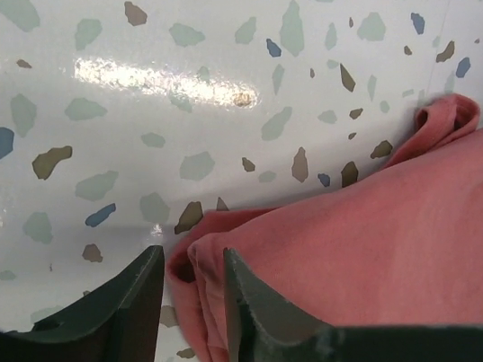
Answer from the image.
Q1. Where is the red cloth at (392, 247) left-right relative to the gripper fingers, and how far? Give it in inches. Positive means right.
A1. 4.4

